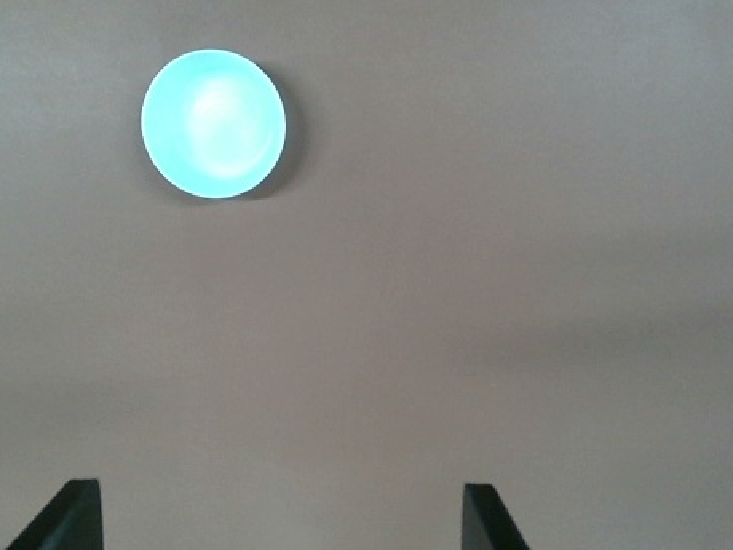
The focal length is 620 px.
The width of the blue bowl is 12.2 centimeters.
